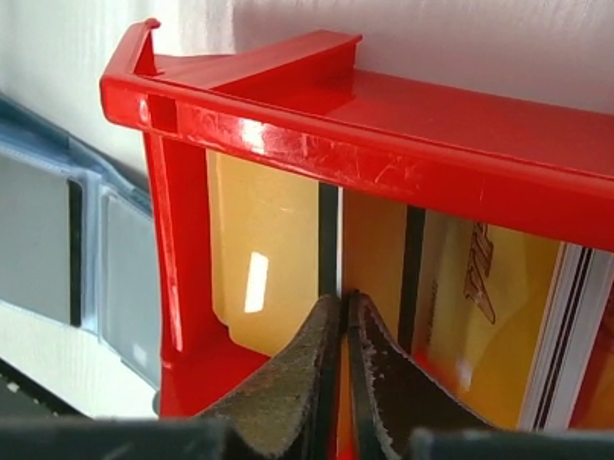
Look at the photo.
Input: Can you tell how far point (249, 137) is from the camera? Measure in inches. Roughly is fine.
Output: I'd say 4 inches.
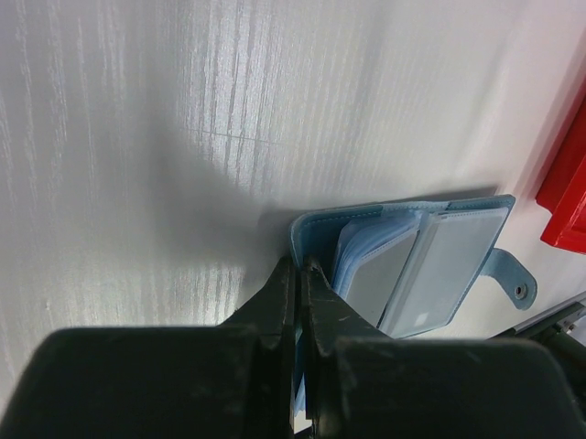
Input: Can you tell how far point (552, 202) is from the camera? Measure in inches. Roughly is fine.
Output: I'd say 9 inches.
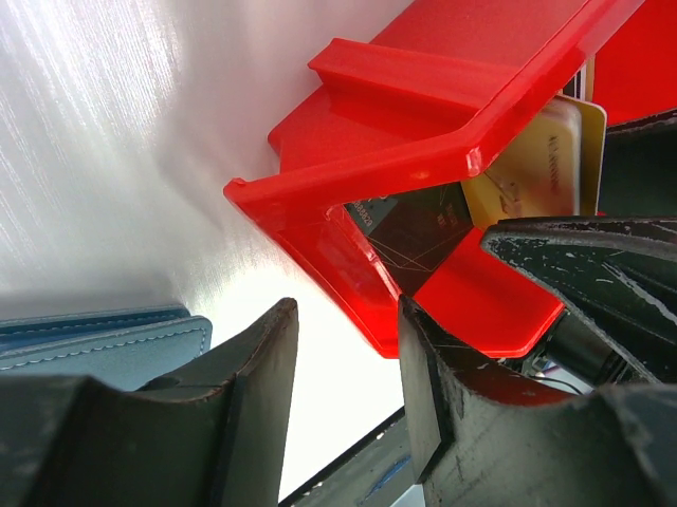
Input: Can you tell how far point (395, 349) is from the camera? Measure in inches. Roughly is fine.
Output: I'd say 7 inches.
